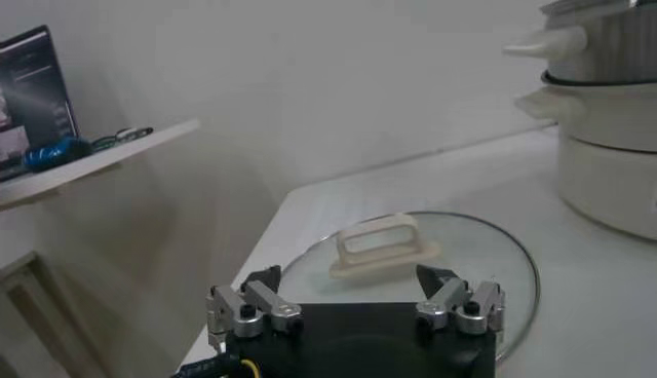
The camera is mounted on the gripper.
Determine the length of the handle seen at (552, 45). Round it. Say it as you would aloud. Three inches
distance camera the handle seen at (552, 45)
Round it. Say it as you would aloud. Twelve inches
